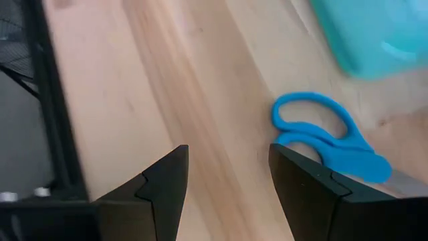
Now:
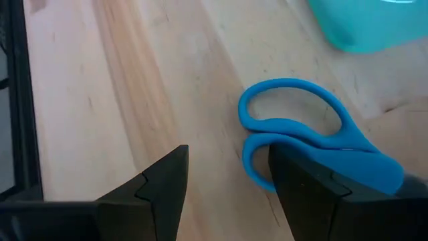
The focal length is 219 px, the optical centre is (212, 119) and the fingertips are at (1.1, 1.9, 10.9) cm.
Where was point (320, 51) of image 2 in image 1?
[333, 74]
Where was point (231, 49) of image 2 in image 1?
[261, 64]
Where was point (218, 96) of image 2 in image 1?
[251, 101]
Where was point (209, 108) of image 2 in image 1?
[244, 112]
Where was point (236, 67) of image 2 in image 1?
[266, 80]
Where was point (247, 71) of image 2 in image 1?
[275, 83]
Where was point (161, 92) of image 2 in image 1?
[200, 97]
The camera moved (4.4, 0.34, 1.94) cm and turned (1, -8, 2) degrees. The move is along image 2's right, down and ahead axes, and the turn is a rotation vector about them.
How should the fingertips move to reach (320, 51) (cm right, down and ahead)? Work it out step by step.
Same point in image 1: (333, 74)
Lens distortion: small
With the camera's turn undone = (333, 74) rotated by (-1, 8, -2) degrees = (374, 69)
Disparity in x = 374 − 320 = 54 px
Pixels from centre = 374 − 212 = 162 px
Depth = (focal length × move right − pixels from centre × move ahead) ÷ disparity = (219 × 4.4 − 162 × 1.94) ÷ 54 = (963.6 − 314.28) ÷ 54 = 649.32 ÷ 54 = 12.0 cm
Right of the camera = (x − centre x) × depth ÷ focal length = (320 − 212) × 12.0 ÷ 219 = 5.9 cm
Down from the camera = (y − centre y) × depth ÷ focal length = (51 − 119) × 12.0 ÷ 219 = -3.7 cm
From the fingertips = (right, down, depth) − fingertips = (5.9, -3.7, 12.0) − (1.1, 1.9, 10.9) = (4.8, -5.6, 1.1) cm
Would the fingertips close on that exact spot? no
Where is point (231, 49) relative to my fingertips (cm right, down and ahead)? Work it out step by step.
Same point in image 1: (261, 64)
Lens distortion: small
With the camera's turn undone = (261, 64) rotated by (-1, 8, -2) degrees = (292, 64)
Disparity in x = 292 − 231 = 61 px
Pixels from centre = 292 − 212 = 80 px
Depth = (focal length × move right − pixels from centre × move ahead) ÷ disparity = (219 × 4.4 − 80 × 1.94) ÷ 61 = (963.6 − 155.2) ÷ 61 = 808.4 ÷ 61 = 13.3 cm
Right of the camera = (x − centre x) × depth ÷ focal length = (231 − 212) × 13.3 ÷ 219 = 1.2 cm
Down from the camera = (y − centre y) × depth ÷ focal length = (49 − 119) × 13.3 ÷ 219 = -4.3 cm
From the fingertips = (right, down, depth) − fingertips = (1.2, -4.3, 13.3) − (1.1, 1.9, 10.9) = (0.1, -6.2, 2.4) cm
Would the fingertips close on that exact spot? no
